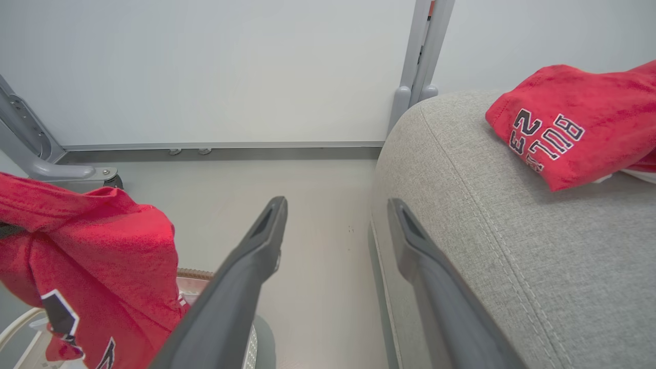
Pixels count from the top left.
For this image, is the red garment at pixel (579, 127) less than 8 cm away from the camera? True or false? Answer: false
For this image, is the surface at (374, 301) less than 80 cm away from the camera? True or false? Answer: true
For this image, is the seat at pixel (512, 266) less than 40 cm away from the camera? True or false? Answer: true
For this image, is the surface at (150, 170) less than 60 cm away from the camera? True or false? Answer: false
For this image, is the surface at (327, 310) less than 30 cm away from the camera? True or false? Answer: false
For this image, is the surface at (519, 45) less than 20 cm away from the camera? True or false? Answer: false
